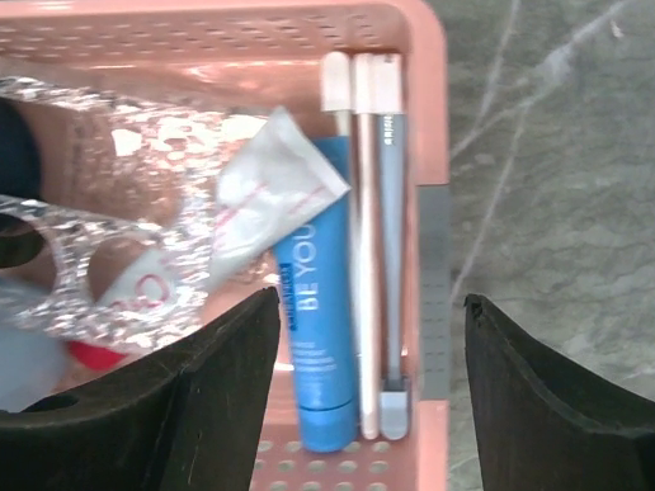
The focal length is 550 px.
Q1. Distance of the spot at pixel [320, 359] from the lens? Roughly is fine.
A1. Approximately 263 millimeters.

Q2. How much is the distance from the spot at pixel [636, 362] to the paler tube at [265, 185]? Roughly is fine.
A2. roughly 206 millimeters

Q3. Quick one: depth of the paler tube at [265, 185]? Roughly is fine.
A3. That's 250 millimeters.

Q4. I'd like the distance from the camera to the spot at pixel [99, 175]. Roughly is fine.
A4. I'd say 295 millimeters.

Q5. Quick check: how far is the spot at pixel [482, 215] from the spot at pixel [650, 412]? Roughly is fine.
A5. Roughly 207 millimeters in a straight line.

Q6. Can you measure the spot at pixel [99, 175] to the spot at pixel [213, 267]? Roughly is fine.
A6. It's about 86 millimeters.

Q7. Estimate the distance between the camera and the spot at pixel [482, 215]. Roughly is fine.
A7. Roughly 267 millimeters.

Q8. depth from camera for the spot at pixel [607, 119]
Roughly is fine.
A8. 249 millimeters from the camera.

